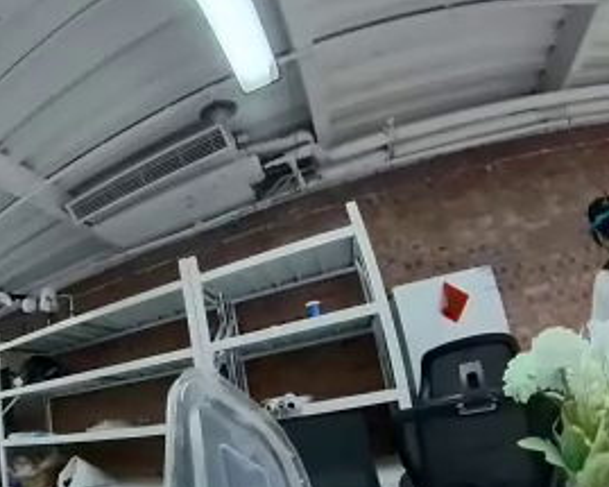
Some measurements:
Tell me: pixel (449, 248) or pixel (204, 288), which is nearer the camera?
pixel (204, 288)

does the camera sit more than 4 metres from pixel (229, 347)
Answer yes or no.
no

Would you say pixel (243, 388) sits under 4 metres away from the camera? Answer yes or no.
yes

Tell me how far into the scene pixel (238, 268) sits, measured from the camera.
1.92 metres

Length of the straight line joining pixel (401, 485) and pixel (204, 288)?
1.49 metres

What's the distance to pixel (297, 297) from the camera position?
2.43 metres

